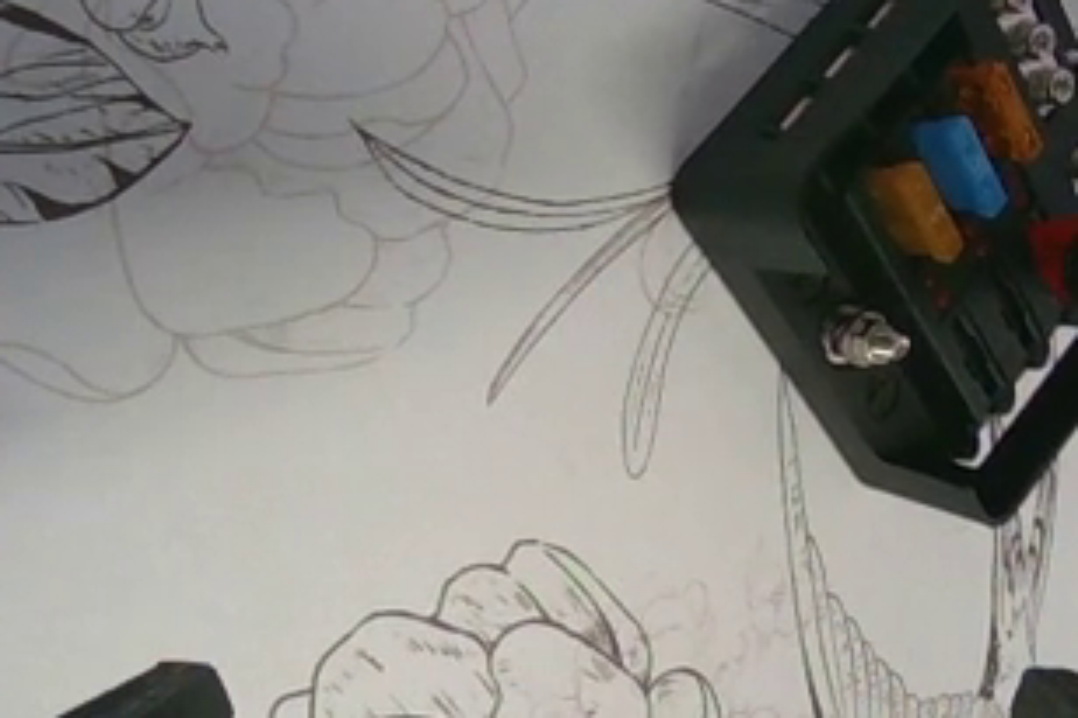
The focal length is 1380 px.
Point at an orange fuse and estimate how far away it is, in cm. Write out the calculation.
Pixel: (908, 197)
Edge pixels: (890, 165), (938, 262)
Apparent span = √((938 - 890)² + (262 - 165)²) = 108 px
Actual span ≈ 1.9 cm
Distance = focal length × actual span / apparent span = 1380 × 1.9 / 108 = 24.3 cm
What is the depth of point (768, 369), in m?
0.258
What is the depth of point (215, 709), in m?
0.153
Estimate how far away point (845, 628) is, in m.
0.288
